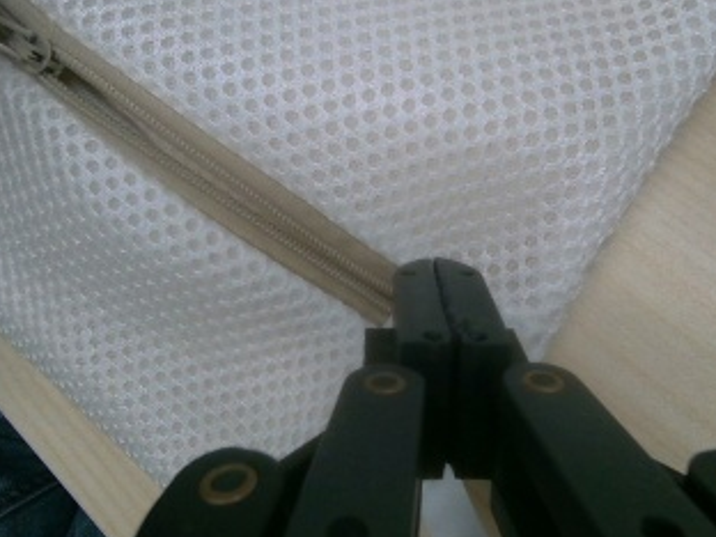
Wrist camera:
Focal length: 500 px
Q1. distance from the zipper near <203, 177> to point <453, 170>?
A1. 6.0cm.

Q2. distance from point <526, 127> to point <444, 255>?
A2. 3.5cm.

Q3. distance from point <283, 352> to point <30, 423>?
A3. 7.7cm.

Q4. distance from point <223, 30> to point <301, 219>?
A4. 5.5cm.

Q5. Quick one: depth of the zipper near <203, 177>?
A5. 12.4cm.

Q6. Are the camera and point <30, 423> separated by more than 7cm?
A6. Yes.

